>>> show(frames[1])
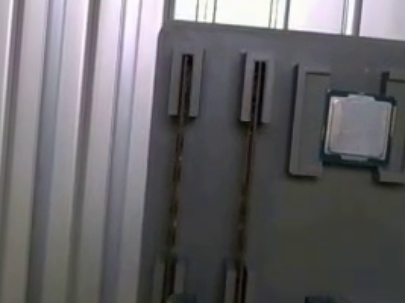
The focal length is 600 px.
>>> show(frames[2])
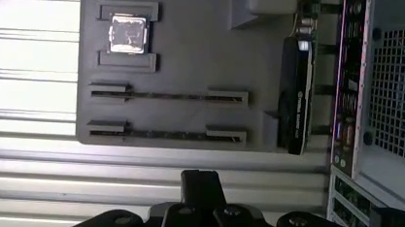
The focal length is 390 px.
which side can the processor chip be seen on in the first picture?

Right.

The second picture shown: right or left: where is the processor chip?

Left.

